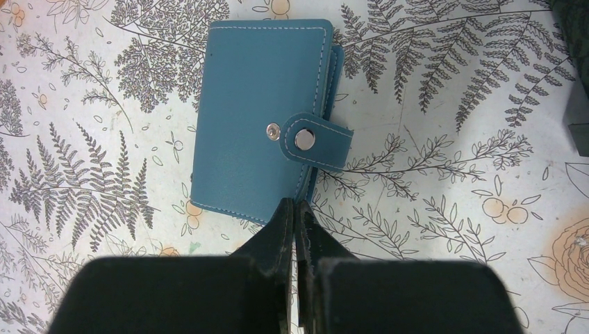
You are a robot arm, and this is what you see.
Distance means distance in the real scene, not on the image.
What's the distance between pixel x=207, y=227 and pixel x=478, y=243? Tell me briefly.
The estimated distance from pixel x=478, y=243 to pixel x=207, y=227 is 155 mm.
How far is pixel x=331, y=90 away from pixel x=426, y=304? Use a full sentence.
Measured point to point, pixel x=331, y=90 and pixel x=426, y=304 are 137 mm apart.
Along the viewing direction, how far away is pixel x=478, y=243? Tell me briefly.
By my estimate, pixel x=478, y=243 is 145 mm from the camera.
Find the real distance, not the image one, between pixel x=159, y=201 and pixel x=446, y=113. Tell me briefly.
Between pixel x=159, y=201 and pixel x=446, y=113, the distance is 184 mm.
What's the camera's distance to pixel x=446, y=113? Use a full sentence.
Seen from the camera, pixel x=446, y=113 lies at a depth of 143 mm.
Of pixel x=207, y=227 and pixel x=331, y=90, which lies nearer to the camera? Use a full sentence.
Looking at pixel x=207, y=227 and pixel x=331, y=90, what sits nearer the lens is pixel x=331, y=90.
